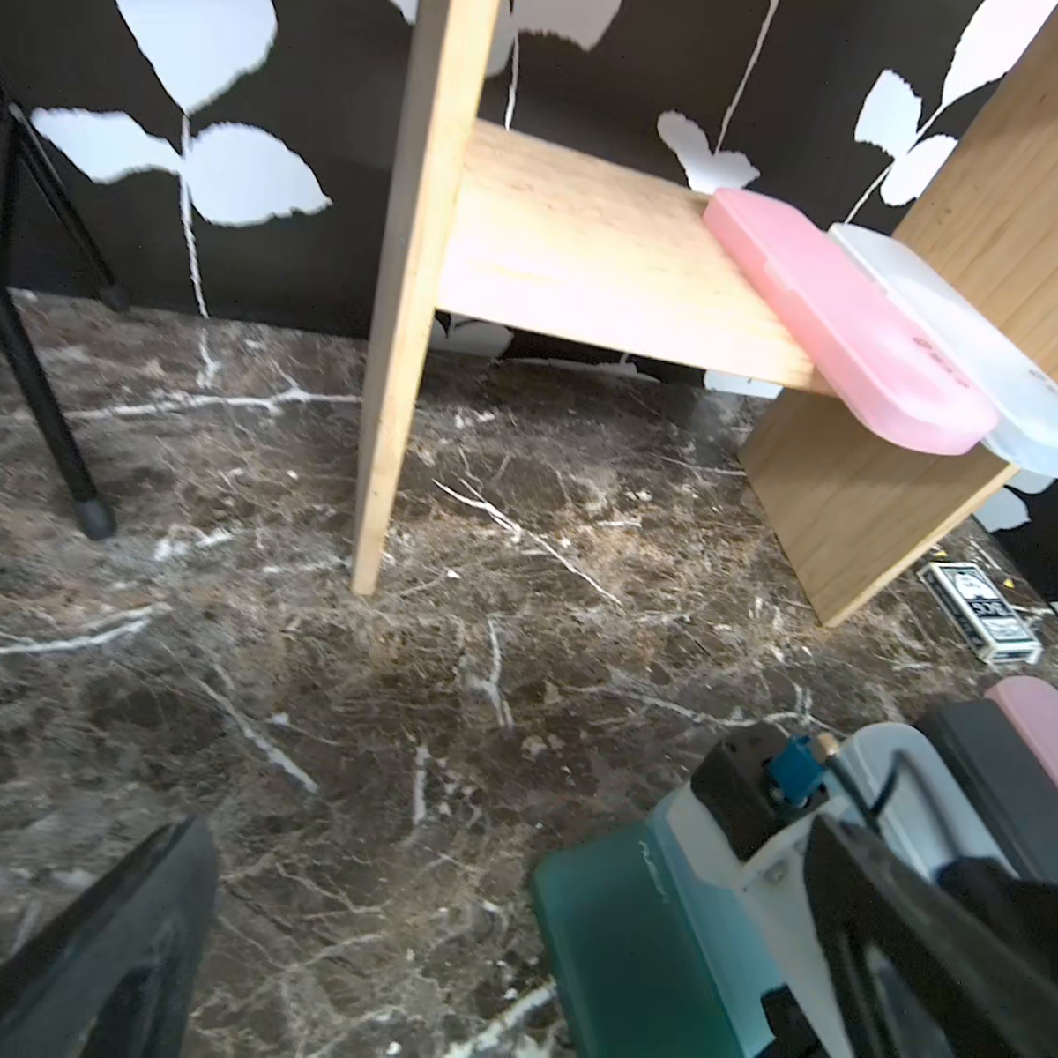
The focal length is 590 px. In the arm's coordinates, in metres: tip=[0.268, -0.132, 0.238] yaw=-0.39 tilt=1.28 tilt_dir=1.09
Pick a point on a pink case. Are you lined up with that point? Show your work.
Pink case: at (901, 387)
Spot straight below the gripper: (351, 1042)
Error right in the image ~ 0.170 m
Error up in the image ~ 0.187 m
Image right, in the arm's axes = (cos(yaw), sin(yaw)) = (cos(-0.39), sin(-0.39)) = (0.925, -0.380)
Image up, in the arm's axes = (-sin(yaw), cos(yaw)) = (0.380, 0.925)
Move = error right * image right + error up * image up = 0.170 * (0.925, -0.380) + 0.187 * (0.380, 0.925) = (0.228, 0.108) m
New position = tip + move = (0.268, -0.132) + (0.228, 0.108) = (0.496, -0.024) m
Distance to move = sqrt(0.228**2 + 0.108**2) = 0.252 m
Lined up (within 0.02 m)? 0.252 >= 0.02, so no
